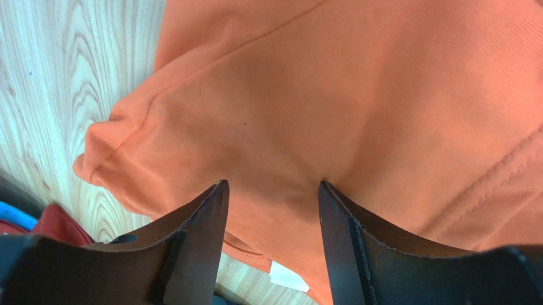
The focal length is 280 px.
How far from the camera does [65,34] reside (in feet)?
0.518

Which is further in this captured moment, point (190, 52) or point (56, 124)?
point (56, 124)

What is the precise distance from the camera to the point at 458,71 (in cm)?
9.9

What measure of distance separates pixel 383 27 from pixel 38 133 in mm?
258

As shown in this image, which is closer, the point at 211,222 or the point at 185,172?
the point at 211,222

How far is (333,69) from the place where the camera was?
4.49 inches

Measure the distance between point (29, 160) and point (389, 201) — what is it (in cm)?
29.6

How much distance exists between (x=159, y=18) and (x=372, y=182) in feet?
0.431

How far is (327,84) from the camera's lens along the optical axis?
11.8 cm

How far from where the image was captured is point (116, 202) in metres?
0.232

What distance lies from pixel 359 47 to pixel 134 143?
0.136m

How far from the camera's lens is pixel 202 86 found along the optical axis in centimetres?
13.3

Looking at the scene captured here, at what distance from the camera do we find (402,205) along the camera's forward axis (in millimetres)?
133

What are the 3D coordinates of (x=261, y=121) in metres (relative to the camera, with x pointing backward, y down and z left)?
(-0.135, -0.016, 0.007)

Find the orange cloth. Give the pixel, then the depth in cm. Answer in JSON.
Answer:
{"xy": [357, 95], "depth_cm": 11.7}

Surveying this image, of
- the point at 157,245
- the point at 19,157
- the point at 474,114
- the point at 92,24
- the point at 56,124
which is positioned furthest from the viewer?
the point at 19,157

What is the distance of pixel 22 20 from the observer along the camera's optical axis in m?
0.163

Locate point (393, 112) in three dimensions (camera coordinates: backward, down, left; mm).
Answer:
(-115, -18, -50)
